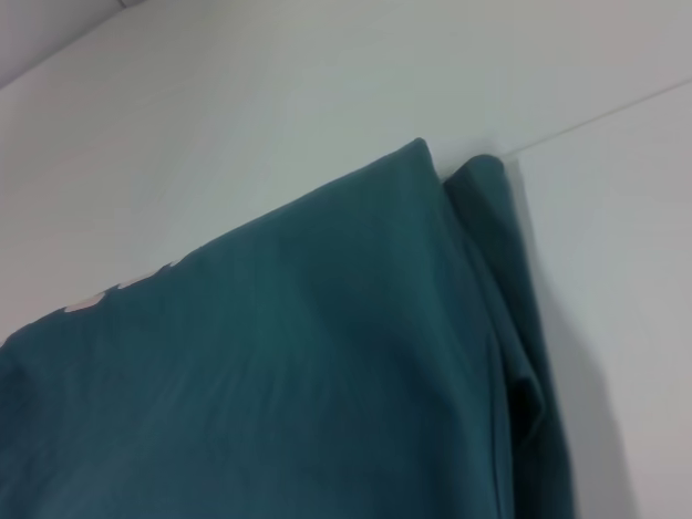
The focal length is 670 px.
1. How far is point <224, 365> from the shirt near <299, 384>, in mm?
55 millimeters
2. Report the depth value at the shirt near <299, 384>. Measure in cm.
30.9 centimeters
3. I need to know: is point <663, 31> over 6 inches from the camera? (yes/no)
yes
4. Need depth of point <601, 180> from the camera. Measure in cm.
29.3 centimeters
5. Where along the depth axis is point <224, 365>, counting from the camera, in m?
0.346 meters
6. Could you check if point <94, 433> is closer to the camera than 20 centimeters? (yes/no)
no
